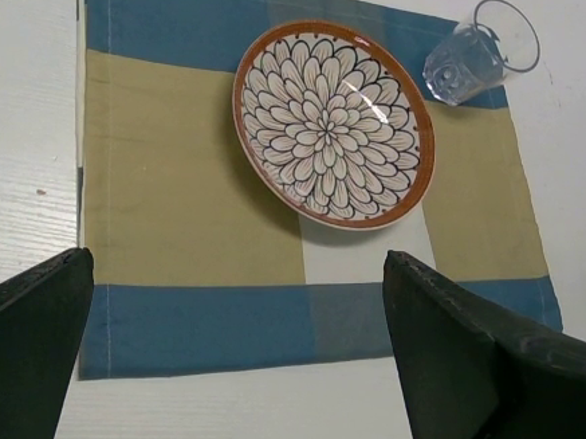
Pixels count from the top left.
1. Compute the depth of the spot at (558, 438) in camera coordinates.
6.6 cm
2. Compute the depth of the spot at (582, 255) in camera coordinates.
61.3 cm
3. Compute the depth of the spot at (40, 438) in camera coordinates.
11.3 cm
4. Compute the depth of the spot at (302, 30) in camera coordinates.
49.2 cm
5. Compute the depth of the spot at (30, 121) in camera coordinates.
38.7 cm
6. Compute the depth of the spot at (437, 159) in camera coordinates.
55.7 cm
